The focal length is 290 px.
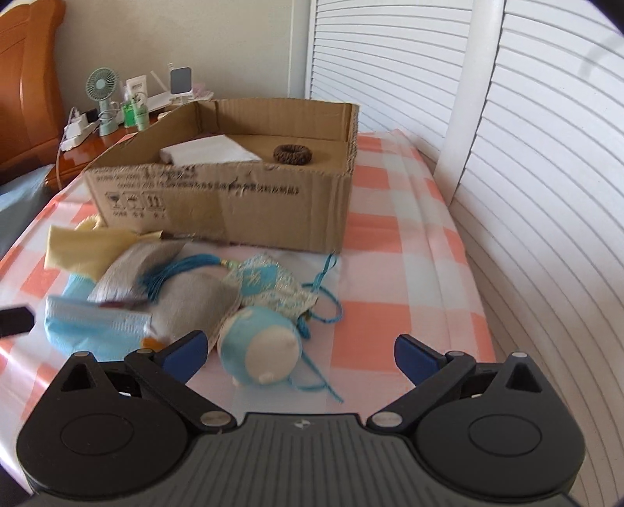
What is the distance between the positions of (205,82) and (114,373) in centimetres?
106.2

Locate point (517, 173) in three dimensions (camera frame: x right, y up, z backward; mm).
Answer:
(242, 106, -246)

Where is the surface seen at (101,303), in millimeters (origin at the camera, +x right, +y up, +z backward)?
(-157, -28, -187)

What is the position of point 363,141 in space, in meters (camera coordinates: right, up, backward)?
(0.099, 0.203, -0.427)

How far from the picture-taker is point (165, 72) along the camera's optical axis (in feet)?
2.460

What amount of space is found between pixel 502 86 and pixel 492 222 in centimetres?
17.1

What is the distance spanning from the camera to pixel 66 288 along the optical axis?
194mm

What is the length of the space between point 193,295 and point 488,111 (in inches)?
14.56

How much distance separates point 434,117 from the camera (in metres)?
0.397

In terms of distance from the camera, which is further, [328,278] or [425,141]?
[425,141]

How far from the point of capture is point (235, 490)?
0.037 metres

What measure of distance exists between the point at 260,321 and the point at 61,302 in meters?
0.149

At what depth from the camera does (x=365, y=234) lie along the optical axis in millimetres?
267

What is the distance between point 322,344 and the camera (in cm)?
18.8

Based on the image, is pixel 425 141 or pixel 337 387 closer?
pixel 337 387

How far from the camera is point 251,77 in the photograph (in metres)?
0.867

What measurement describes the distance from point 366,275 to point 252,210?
0.345ft

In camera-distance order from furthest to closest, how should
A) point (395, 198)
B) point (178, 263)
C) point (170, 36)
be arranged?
point (170, 36) > point (395, 198) > point (178, 263)

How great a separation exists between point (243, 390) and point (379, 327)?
102 mm

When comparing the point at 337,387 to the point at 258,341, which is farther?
the point at 337,387

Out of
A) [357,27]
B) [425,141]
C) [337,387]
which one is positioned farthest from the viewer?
[357,27]

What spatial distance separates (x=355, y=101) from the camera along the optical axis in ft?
2.087

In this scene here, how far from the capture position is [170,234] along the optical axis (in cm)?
25.4
